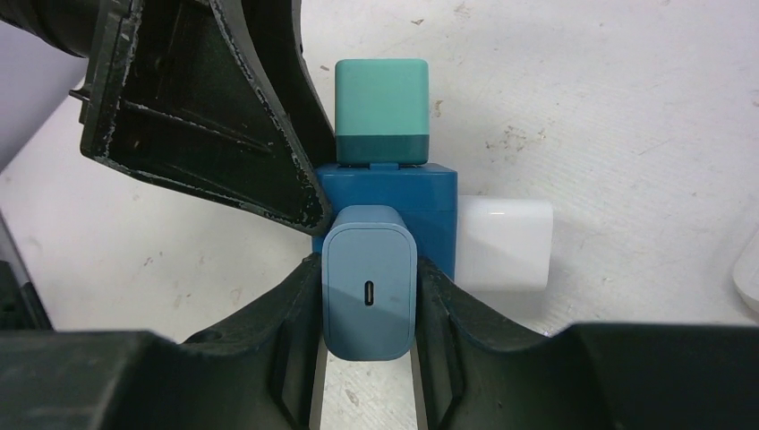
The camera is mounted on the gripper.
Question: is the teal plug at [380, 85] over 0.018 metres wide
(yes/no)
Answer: yes

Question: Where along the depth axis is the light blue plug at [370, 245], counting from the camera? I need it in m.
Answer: 0.111 metres

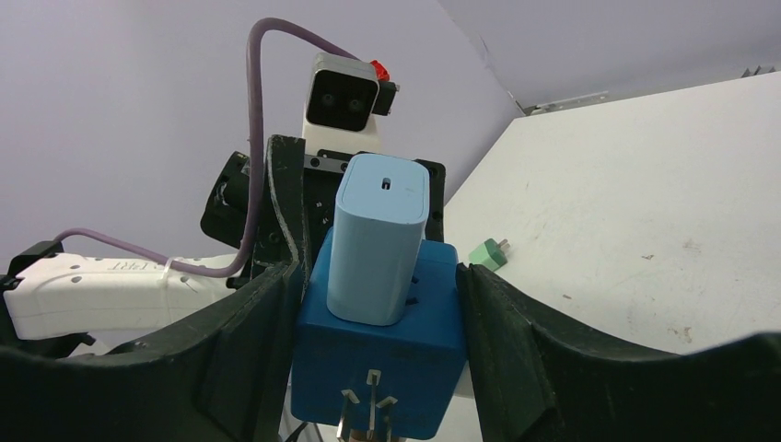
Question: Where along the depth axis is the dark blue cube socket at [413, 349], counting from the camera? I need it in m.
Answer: 0.119 metres

